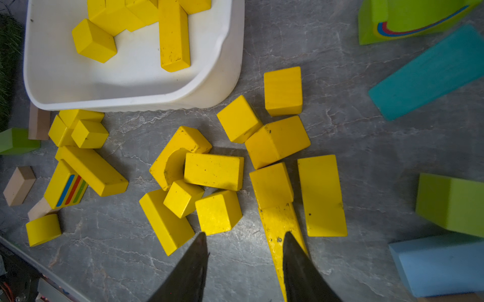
Let me know if the small yellow block at pixel (219,212) or the white tub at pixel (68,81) is nearer to the fingertips.
=> the small yellow block
